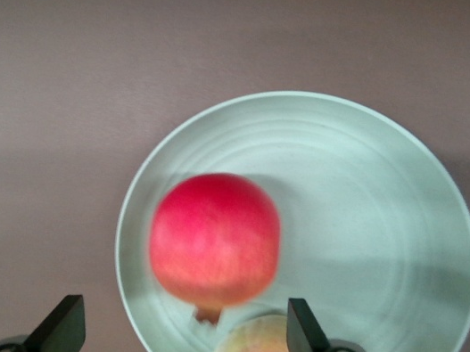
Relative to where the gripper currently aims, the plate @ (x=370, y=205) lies 117 millimeters to the right and 34 millimeters up.
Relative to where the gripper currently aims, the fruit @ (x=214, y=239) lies 12 millimeters to the right and 27 millimeters up.
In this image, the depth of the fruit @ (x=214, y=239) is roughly 178 millimeters.
